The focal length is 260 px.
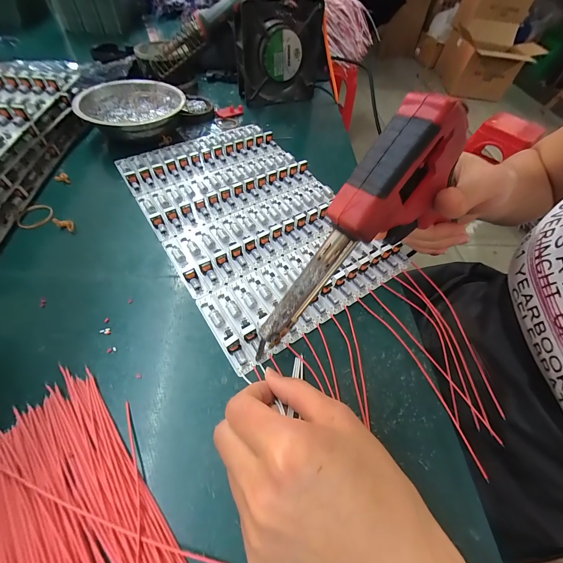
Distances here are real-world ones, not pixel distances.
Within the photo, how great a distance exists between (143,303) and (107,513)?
0.133 metres

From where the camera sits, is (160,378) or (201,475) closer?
(201,475)

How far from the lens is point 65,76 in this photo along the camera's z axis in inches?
13.55

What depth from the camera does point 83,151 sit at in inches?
13.31

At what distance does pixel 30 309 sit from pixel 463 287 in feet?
1.533

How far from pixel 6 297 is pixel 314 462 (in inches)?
10.50

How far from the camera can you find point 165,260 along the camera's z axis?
0.800 feet

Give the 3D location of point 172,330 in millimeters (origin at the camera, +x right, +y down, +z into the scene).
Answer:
(-86, 39, 208)

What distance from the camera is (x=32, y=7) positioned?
2.142ft

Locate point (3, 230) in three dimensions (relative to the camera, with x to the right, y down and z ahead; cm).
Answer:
(-26.5, -4.8, 25.1)

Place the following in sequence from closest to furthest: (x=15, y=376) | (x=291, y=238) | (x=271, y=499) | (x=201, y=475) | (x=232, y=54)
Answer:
1. (x=271, y=499)
2. (x=201, y=475)
3. (x=15, y=376)
4. (x=291, y=238)
5. (x=232, y=54)

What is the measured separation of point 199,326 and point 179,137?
284 millimetres

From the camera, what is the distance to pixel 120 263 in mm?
237

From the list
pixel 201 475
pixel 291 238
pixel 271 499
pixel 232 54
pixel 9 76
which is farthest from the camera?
pixel 232 54

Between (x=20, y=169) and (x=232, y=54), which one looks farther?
(x=232, y=54)

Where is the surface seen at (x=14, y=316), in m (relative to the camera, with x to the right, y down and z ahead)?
(-0.209, 0.028, 0.207)

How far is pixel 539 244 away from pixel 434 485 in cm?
21.6

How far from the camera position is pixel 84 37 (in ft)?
2.085

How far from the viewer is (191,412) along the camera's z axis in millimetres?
177

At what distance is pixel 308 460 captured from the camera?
0.361ft

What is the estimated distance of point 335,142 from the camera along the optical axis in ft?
1.223

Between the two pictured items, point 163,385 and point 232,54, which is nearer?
point 163,385

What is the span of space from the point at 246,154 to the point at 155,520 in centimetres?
34.9
